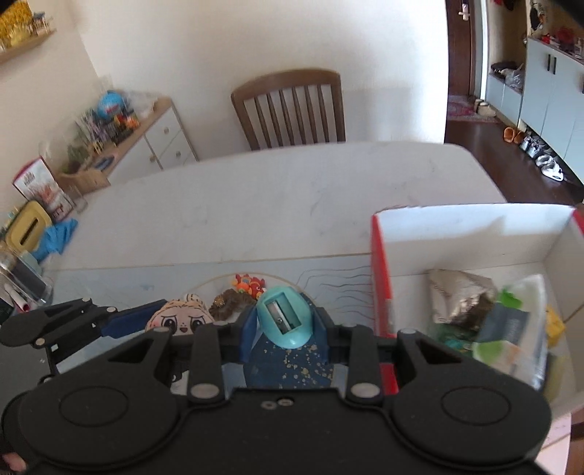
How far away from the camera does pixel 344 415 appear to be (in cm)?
5.0

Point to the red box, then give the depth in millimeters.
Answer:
[471,234], 250 millimeters

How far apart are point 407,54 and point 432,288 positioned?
43.13 inches

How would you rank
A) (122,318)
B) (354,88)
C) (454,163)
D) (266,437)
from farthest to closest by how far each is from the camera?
(354,88), (454,163), (122,318), (266,437)

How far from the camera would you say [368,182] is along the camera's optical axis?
1.441 feet

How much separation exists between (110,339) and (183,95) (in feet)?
3.733

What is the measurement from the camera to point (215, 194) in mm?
510

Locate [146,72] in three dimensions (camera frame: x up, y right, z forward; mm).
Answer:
(832, -651, 948)

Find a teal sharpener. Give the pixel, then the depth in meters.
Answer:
[285, 316], 0.133 meters

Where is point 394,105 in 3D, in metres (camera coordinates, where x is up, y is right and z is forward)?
(0.660, 0.492, 1.042)

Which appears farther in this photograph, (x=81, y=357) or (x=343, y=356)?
(x=81, y=357)

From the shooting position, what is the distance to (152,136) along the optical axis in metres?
0.950

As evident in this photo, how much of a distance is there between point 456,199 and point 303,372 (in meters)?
0.350

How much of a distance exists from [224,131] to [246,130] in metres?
0.188

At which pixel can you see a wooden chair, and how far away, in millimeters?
(290, 108), 1055 millimeters

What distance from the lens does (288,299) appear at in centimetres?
13.6

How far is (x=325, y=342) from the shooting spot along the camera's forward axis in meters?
0.102

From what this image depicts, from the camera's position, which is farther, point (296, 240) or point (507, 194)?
point (507, 194)

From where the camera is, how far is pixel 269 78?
935 millimetres

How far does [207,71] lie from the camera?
0.973 meters
